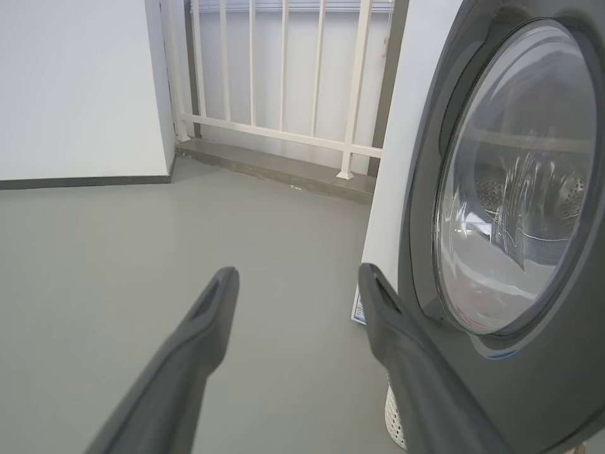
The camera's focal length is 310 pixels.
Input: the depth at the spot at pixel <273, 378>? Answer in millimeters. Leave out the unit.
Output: 623
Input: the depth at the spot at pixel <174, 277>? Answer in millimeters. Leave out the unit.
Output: 883
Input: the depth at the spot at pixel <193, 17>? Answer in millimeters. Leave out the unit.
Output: 1434
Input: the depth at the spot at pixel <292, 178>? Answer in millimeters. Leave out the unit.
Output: 1454
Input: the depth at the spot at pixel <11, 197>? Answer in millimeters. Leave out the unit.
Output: 1278
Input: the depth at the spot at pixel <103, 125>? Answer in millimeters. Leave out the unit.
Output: 1348
